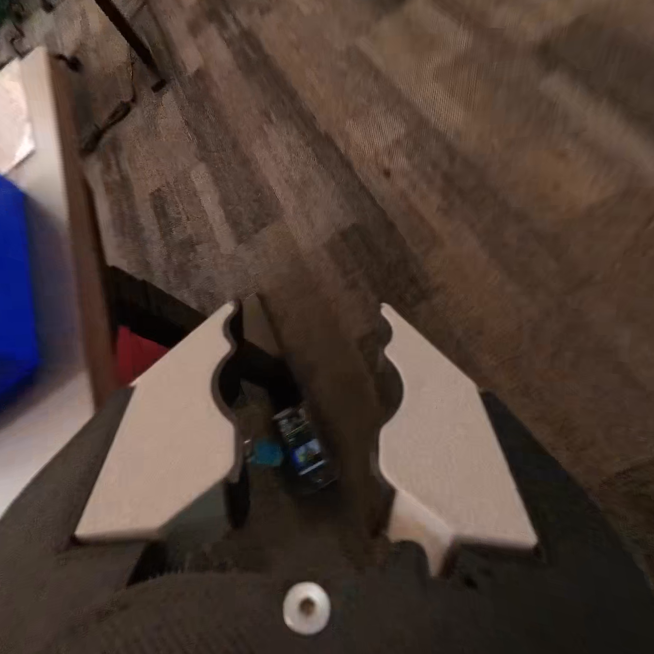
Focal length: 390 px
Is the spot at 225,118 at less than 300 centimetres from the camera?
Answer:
Yes.
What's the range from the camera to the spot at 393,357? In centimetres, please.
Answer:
Around 10.3 centimetres.
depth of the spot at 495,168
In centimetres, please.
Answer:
Around 104.6 centimetres.
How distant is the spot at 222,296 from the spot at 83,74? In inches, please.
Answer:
Around 73.0 inches.
